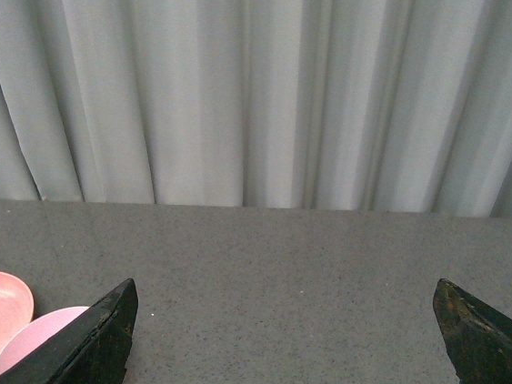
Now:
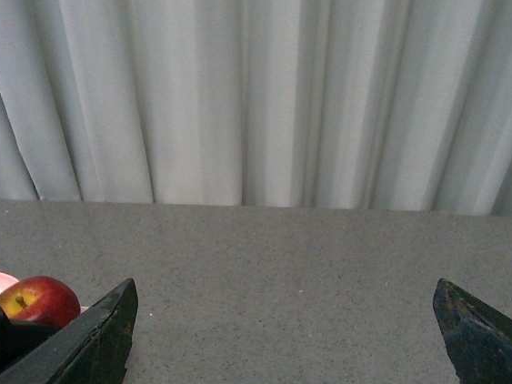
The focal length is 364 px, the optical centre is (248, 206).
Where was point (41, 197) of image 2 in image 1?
[43, 198]
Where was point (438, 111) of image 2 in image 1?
[439, 113]
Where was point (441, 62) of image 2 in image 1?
[442, 64]
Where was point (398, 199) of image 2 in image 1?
[399, 201]
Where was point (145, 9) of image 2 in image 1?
[148, 10]
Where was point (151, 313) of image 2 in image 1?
[153, 313]
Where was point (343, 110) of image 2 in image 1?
[344, 112]
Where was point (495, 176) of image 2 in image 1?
[495, 178]
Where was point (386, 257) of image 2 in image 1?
[387, 258]
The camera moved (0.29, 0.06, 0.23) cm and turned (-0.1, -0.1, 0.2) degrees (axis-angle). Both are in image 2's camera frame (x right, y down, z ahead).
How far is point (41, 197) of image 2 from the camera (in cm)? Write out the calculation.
Match in image 1: (43, 198)
Lens distortion: small
Corrected for the turn = (43, 198) rotated by (0.1, 0.1, -0.2) degrees = (44, 198)
Shift in x = 44 − 41 = 3 px, too small to triangulate
Estimated depth ≈ 70.1 cm
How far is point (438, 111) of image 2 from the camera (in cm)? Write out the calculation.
Match in image 1: (439, 113)
Lens distortion: small
Corrected for the turn = (439, 113) rotated by (0.1, 0.1, -0.2) degrees = (440, 112)
Shift in x = 440 − 438 = 2 px, too small to triangulate
Estimated depth ≈ 60.7 cm
